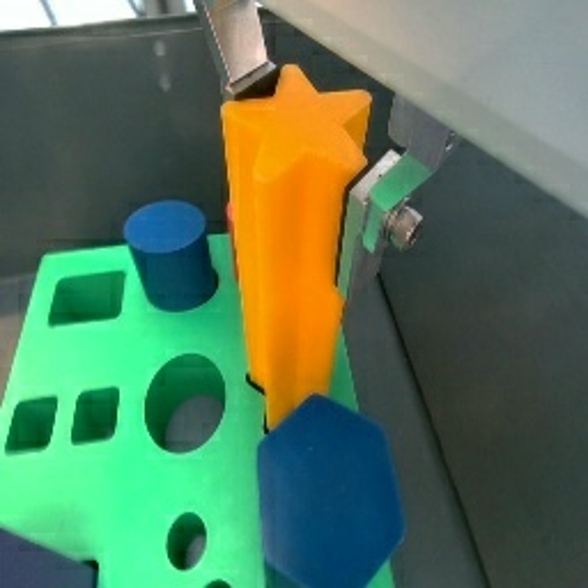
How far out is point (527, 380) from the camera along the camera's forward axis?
0.237 metres

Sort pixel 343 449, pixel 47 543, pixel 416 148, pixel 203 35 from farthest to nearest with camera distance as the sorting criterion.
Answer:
pixel 203 35 > pixel 47 543 > pixel 343 449 > pixel 416 148

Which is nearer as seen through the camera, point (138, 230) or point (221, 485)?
point (221, 485)

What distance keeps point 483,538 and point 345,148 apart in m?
0.228

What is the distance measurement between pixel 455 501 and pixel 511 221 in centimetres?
16.0

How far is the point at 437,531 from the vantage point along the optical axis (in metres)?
0.249

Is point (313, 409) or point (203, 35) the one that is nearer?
point (313, 409)

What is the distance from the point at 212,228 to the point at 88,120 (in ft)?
0.429

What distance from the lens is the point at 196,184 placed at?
0.344 m

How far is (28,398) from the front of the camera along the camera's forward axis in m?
0.233

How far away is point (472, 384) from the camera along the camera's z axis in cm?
26.2

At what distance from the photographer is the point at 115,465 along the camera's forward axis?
0.216 m

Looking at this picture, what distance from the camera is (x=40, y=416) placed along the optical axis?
242 mm

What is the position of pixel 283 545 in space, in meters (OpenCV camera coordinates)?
(-0.001, 0.058, 0.109)

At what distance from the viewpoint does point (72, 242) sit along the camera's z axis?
345mm

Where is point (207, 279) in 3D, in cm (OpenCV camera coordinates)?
(-5.8, -0.8, 26.2)

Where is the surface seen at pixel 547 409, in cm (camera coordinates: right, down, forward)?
(16.5, 5.5, 22.5)

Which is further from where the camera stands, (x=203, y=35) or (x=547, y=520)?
(x=203, y=35)

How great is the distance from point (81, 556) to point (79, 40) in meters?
0.265

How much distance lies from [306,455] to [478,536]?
0.617 ft

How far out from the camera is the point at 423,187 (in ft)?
1.079

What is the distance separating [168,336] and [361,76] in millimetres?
234

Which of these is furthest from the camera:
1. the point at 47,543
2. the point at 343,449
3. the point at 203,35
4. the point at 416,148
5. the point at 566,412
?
the point at 203,35
